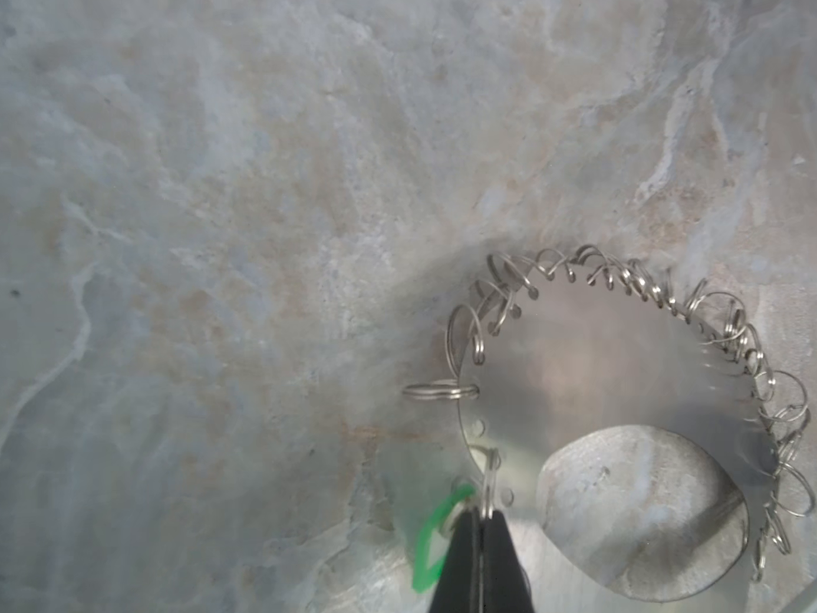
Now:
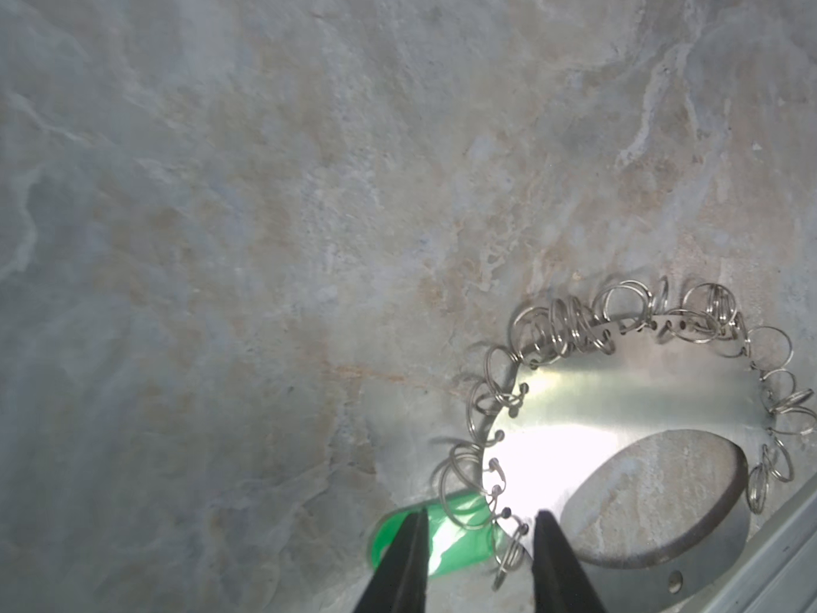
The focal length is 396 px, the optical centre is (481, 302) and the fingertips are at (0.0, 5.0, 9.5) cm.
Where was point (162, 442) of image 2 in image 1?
[199, 506]
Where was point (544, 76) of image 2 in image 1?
[555, 117]
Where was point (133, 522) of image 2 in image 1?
[175, 580]
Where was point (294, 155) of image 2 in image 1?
[310, 229]
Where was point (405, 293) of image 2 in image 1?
[419, 352]
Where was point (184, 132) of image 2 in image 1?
[210, 219]
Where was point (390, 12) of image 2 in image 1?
[397, 78]
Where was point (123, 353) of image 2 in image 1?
[164, 427]
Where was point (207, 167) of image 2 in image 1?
[232, 250]
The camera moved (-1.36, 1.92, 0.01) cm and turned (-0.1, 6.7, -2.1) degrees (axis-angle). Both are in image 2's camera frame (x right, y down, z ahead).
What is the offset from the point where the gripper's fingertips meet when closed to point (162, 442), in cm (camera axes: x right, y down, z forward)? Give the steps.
Match in image 1: (199, 506)
Lens distortion: small
Without the rotation = (199, 506) rotated by (0.1, -6.7, 2.1) degrees = (114, 513)
Parallax in y = 513 − 442 = 71 px
Pixels from centre = 513 − 302 = 211 px
Depth = (focal length × move down − pixels from centre × move ahead) / parallax = (396 × 1.92 − 211 × 0.01) / 71 = (760.32 − 2.11) / 71 = 758.21 / 71 = 10.7 cm
Right of the camera ≈ -8.6 cm
Down from the camera ≈ 3.5 cm
From the fingertips = (right, down, depth) − fingertips = (-8.6, 3.5, 10.7) − (0.0, 5.0, 9.5) = (-8.6, -1.5, 1.2) cm
Between the fingers? no
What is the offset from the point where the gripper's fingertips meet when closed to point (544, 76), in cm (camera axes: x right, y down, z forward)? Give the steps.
Match in image 1: (555, 117)
Lens distortion: small
Without the rotation = (555, 117) rotated by (0.1, -6.7, 2.1) degrees = (515, 121)
Parallax in y = 121 − 76 = 45 px
Pixels from centre = 121 − 302 = -181 px
Depth = (focal length × move down − pixels from centre × move ahead) / parallax = (396 × 1.92 − (-181) × 0.01) / 45 = (760.32 − (-1.81)) / 45 = 762.13 / 45 = 16.9 cm
Right of the camera ≈ 2.7 cm
Down from the camera ≈ -9.0 cm
From the fingertips = (right, down, depth) − fingertips = (2.7, -9.0, 16.9) − (0.0, 5.0, 9.5) = (2.7, -14.0, 7.4) cm
Between the fingers? no
